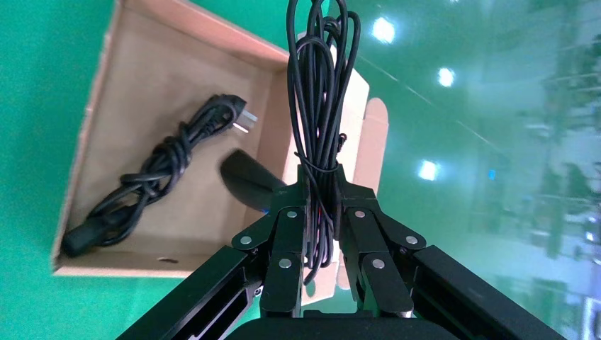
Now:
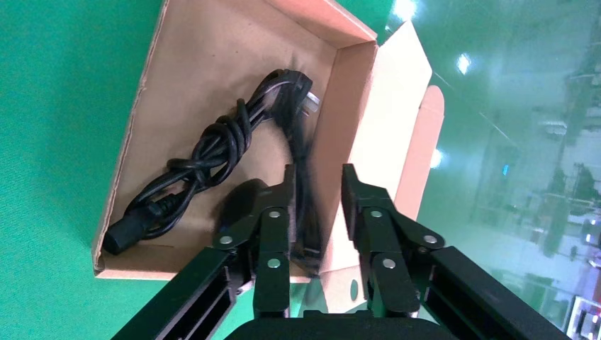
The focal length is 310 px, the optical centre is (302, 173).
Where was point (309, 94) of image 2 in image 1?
[245, 113]
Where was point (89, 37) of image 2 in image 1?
[46, 81]
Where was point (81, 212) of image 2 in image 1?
[44, 225]
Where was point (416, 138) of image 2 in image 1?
[362, 145]
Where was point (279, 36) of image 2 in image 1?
[216, 67]
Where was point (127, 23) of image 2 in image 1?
[78, 68]
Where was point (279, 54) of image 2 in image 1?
[218, 81]
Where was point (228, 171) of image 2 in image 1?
[173, 184]
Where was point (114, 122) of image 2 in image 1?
[71, 148]
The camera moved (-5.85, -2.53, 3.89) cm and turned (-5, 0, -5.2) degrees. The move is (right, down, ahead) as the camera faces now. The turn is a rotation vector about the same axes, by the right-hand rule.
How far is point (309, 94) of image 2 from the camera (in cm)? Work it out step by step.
Same point in image 1: (245, 113)
Lens distortion: small
With the camera's turn undone = (245, 113) rotated by (5, 0, 5.2) degrees = (251, 79)
Parallax in x = 251 - 309 = -58 px
Pixels from centre = 251 - 302 = -51 px
Depth = (focal length × move right - pixels from centre × move ahead) / parallax = (310 × (-5.85) - (-51) × 3.89) / (-58) = (-1813.5 - (-198.39)) / (-58) = -1615.11 / (-58) = 27.8 cm
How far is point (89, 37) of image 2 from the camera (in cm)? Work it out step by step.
Same point in image 1: (46, 81)
Lens distortion: small
With the camera's turn undone = (46, 81) rotated by (5, 0, 5.2) degrees = (48, 27)
Parallax in x = 48 - 89 = -41 px
Pixels from centre = 48 - 302 = -254 px
Depth = (focal length × move right - pixels from centre × move ahead) / parallax = (310 × (-5.85) - (-254) × 3.89) / (-41) = (-1813.5 - (-988.06)) / (-41) = -825.44 / (-41) = 20.1 cm
